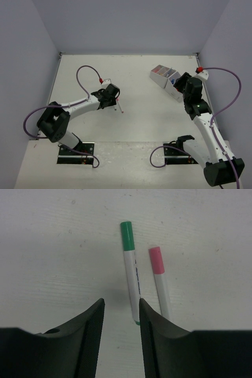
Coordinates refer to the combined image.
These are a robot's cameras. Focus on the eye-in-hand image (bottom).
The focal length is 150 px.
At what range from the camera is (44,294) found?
181mm

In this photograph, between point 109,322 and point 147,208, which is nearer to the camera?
point 147,208

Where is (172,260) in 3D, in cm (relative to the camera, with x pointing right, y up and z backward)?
(5.3, 3.0, -18.4)

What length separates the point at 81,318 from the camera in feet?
0.32

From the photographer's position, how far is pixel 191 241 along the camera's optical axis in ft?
0.59

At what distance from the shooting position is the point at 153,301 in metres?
0.19

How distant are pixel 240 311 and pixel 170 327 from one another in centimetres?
18.3

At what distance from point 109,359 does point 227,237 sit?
0.711 ft

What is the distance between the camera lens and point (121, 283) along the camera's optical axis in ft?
0.61

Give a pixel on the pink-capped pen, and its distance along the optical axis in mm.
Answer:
(160,283), 183 mm

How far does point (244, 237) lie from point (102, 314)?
0.627 ft

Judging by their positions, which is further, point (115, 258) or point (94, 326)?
point (115, 258)

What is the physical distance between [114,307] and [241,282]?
0.17 m

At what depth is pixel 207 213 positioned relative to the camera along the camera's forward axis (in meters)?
0.17

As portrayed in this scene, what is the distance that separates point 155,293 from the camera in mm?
192

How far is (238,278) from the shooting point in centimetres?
19.7

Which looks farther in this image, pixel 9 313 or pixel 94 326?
pixel 9 313

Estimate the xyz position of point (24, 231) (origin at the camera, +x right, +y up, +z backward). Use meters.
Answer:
(-0.111, 0.057, -0.163)

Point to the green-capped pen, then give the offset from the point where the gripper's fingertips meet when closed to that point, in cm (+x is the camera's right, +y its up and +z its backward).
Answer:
(132, 279), offset (1.3, 3.0, -2.9)
